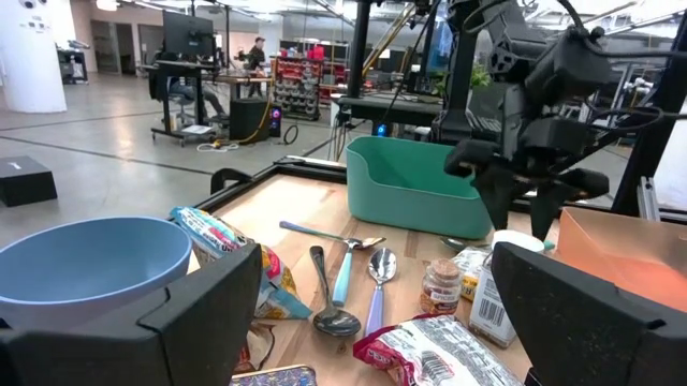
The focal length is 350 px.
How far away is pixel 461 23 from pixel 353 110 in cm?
70.1

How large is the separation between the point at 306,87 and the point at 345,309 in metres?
4.690

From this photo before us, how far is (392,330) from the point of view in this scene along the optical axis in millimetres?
299

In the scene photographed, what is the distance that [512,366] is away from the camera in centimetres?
31.4

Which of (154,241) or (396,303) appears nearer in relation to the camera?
(154,241)

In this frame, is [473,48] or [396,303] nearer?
[396,303]

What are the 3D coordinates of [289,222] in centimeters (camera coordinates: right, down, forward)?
(-9.2, 4.1, 56.2)

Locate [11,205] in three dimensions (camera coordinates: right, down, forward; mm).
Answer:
(-2470, 62, 2537)

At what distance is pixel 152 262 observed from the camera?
349 millimetres

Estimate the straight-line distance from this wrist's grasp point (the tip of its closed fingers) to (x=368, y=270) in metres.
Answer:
0.345

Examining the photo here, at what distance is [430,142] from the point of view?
28.59 inches

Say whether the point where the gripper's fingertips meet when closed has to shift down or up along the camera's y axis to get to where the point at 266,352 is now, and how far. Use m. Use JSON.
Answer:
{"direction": "down", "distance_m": 0.115}

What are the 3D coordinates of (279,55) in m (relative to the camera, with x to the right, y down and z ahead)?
(-0.904, -1.913, 4.677)

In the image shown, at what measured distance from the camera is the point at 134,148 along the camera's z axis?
13.474 ft

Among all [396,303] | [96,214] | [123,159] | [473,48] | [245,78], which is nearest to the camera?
[396,303]

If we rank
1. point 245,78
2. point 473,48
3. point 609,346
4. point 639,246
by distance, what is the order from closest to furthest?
point 609,346 → point 639,246 → point 473,48 → point 245,78

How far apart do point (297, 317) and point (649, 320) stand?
321mm

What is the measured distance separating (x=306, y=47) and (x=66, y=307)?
4942 mm

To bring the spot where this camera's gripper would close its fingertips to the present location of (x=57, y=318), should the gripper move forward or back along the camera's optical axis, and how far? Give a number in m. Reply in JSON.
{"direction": "forward", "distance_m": 0.116}

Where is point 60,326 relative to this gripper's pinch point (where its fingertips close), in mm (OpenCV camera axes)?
(-201, 68, 120)

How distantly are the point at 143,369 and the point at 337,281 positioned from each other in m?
0.350

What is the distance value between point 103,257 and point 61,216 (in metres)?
2.727

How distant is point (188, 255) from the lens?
29.7 centimetres

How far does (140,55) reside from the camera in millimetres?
5485

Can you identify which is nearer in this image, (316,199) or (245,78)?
(316,199)

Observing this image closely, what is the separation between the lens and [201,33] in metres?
3.883

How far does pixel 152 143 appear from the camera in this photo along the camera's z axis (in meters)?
4.388
